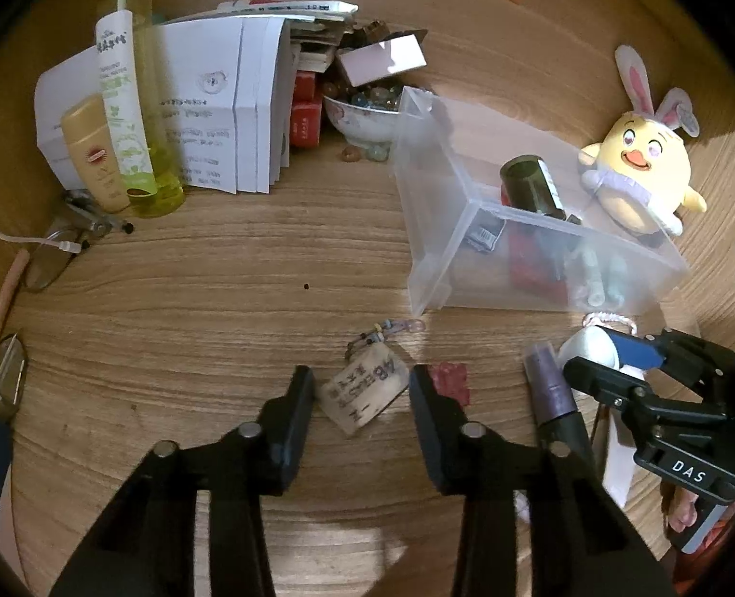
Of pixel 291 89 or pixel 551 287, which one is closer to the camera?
pixel 551 287

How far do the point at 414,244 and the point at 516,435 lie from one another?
0.122 metres

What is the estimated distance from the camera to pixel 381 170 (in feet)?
0.807

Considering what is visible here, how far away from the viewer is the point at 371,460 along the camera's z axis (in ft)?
0.372

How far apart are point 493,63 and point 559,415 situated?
1.190 ft

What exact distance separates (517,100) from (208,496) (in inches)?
18.51

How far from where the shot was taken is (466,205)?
10.0 cm

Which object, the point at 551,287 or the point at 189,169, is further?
the point at 189,169

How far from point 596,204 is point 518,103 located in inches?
6.35

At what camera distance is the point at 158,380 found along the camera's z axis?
11.5cm

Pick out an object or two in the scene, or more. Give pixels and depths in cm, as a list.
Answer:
- wooden tag (363, 390): 12.9 cm

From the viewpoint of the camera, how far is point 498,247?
119 mm

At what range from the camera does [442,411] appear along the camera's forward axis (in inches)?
3.39

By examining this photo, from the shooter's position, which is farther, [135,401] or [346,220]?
[346,220]

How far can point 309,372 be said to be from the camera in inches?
4.41

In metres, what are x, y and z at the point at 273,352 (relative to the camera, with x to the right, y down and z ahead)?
(-0.045, 0.026, 0.136)

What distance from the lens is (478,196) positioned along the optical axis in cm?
10.1

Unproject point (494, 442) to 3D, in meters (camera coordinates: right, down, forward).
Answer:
(0.034, 0.039, 0.068)
